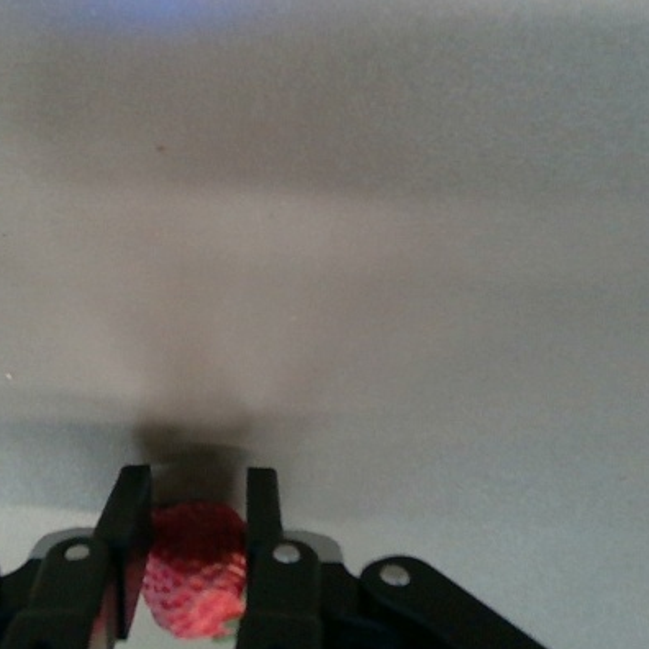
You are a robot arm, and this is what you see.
To aim at the strawberry, where should the TCP go, across and up or down? No need to be exact. -> left: 0 mm, down: 5 mm
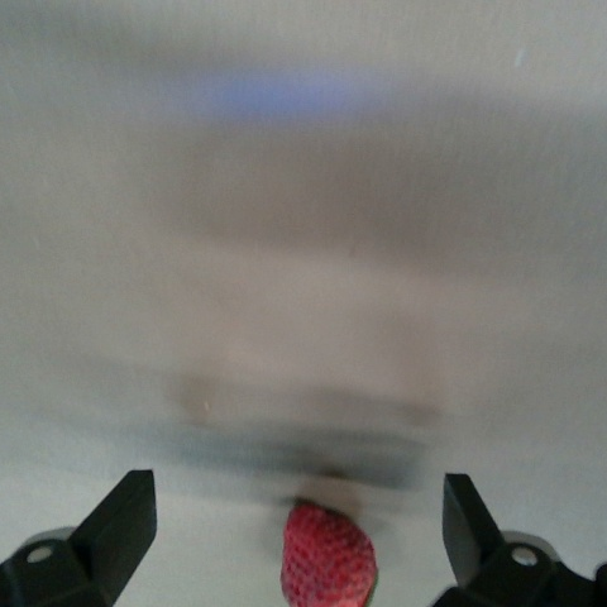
To aim at the strawberry, where should the TCP go, across and up or down? No need to be exact. -> right: 8 mm, down: 15 mm
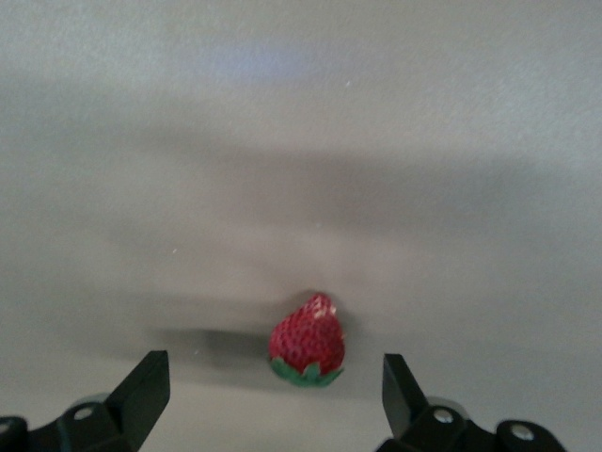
To aim at the strawberry, where should the TCP go, across and up or down? No need to be exact. -> right: 12 mm, up: 17 mm
